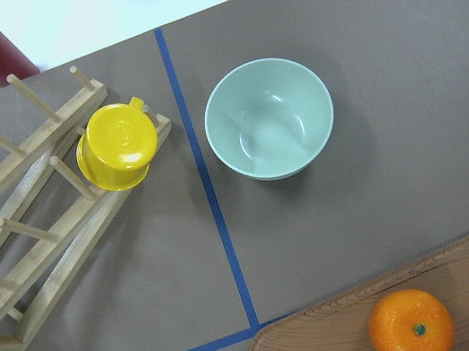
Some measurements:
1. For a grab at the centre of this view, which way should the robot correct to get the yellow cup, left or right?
Left.
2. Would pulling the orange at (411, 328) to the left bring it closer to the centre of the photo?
Yes.
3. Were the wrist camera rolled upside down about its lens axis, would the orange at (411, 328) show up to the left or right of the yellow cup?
Left.
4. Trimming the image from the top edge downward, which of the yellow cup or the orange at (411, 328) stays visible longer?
The orange.
